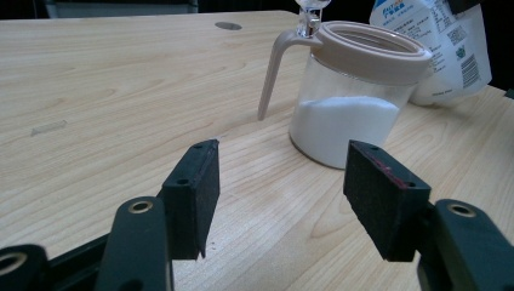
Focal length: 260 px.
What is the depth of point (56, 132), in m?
0.192
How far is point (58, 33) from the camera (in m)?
0.334
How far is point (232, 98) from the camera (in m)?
0.270
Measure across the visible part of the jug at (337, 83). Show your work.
Real size ~ 10.2 cm
Edge pixels: (274, 44), (396, 119)
Size in the image = sqrt((396 - 274)**2 + (119 - 44)**2) = 143 px
